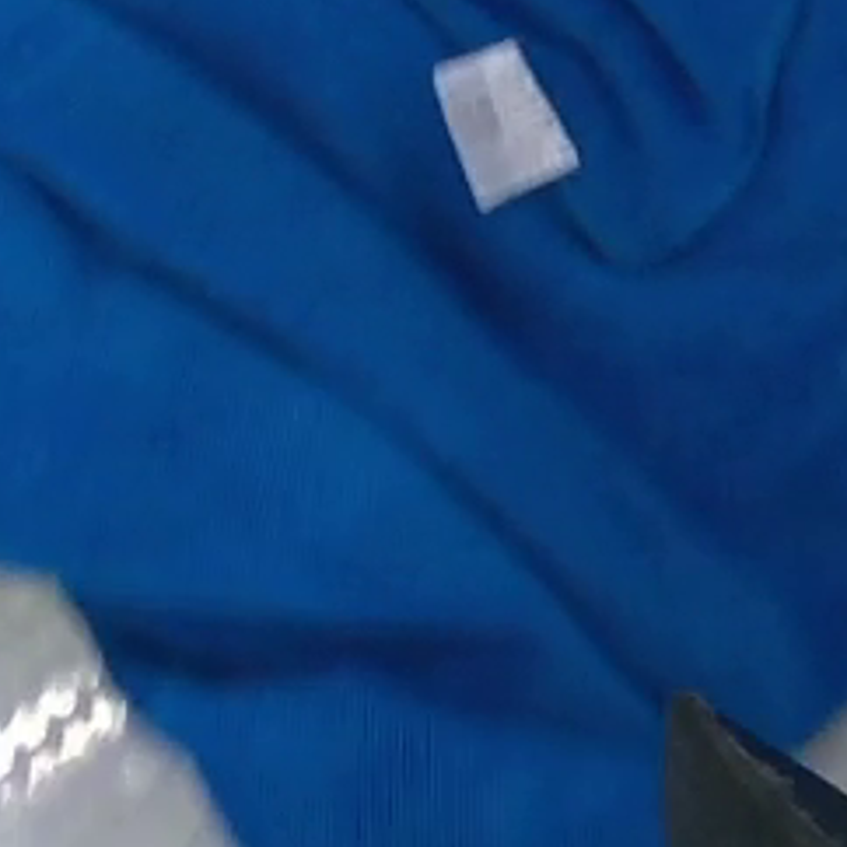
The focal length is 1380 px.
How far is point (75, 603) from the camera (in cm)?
23.6
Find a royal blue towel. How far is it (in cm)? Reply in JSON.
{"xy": [61, 239], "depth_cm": 23.0}
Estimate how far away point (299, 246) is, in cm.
23.8
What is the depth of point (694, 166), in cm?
26.4
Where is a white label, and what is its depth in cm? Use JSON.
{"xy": [502, 127], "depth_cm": 25.3}
